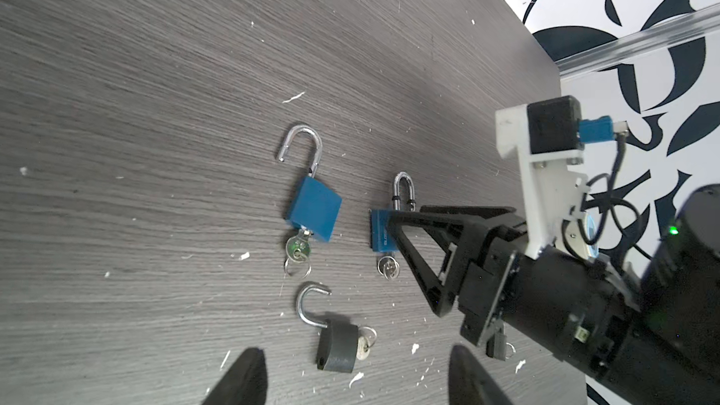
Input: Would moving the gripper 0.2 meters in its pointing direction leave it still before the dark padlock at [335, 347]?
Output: No
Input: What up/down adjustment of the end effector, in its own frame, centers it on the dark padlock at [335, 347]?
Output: Down 0.123 meters
